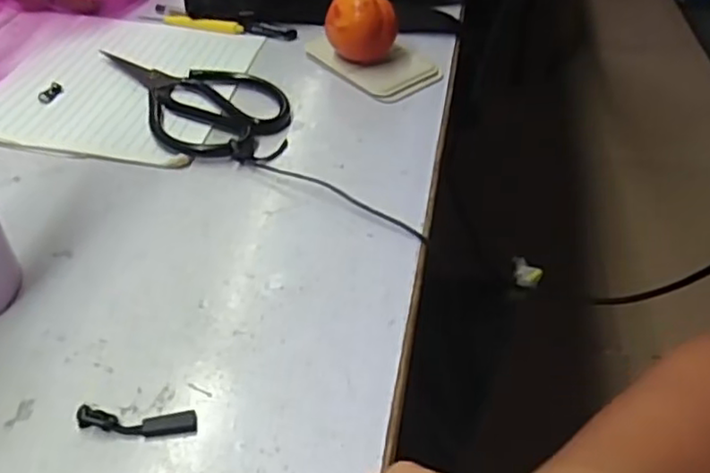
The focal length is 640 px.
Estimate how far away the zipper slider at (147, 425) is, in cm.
29.3
